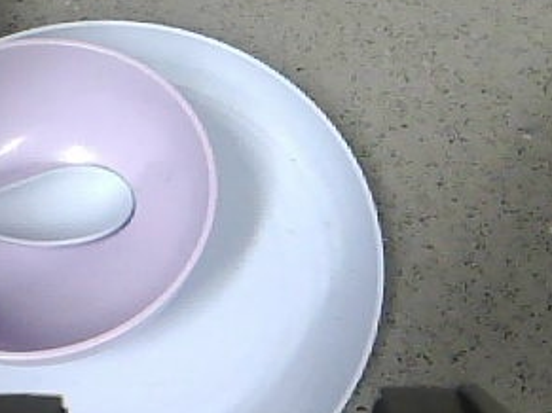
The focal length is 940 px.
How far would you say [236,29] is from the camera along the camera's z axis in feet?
1.50

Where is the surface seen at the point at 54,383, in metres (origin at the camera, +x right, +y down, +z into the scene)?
(-0.086, 0.069, 0.361)

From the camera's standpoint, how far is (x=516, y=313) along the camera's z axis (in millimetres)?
403

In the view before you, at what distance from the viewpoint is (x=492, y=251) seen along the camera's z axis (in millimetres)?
415

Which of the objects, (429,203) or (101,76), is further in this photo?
(429,203)

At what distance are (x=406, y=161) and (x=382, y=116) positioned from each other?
26mm

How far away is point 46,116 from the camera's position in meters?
0.39

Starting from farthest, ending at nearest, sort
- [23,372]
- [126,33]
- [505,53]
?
1. [505,53]
2. [126,33]
3. [23,372]

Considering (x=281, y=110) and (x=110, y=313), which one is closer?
(x=110, y=313)

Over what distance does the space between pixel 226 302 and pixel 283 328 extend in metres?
0.03

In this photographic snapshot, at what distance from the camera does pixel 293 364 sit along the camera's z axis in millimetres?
370

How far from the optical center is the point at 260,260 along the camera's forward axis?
1.292 ft

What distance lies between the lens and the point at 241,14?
0.46m

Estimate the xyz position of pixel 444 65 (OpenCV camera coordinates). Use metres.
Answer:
(0.082, -0.068, 0.461)

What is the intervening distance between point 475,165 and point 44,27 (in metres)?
0.20

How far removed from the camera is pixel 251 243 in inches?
15.62

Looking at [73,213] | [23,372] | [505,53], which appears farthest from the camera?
[505,53]

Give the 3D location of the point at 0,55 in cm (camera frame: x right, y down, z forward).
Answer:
(-10.9, -6.0, 36.9)

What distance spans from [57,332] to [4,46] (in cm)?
11.5

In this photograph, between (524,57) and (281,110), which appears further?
(524,57)

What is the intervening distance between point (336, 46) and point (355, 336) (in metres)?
0.16

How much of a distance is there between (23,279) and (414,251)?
6.52 inches

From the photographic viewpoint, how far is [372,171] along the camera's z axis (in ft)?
1.40
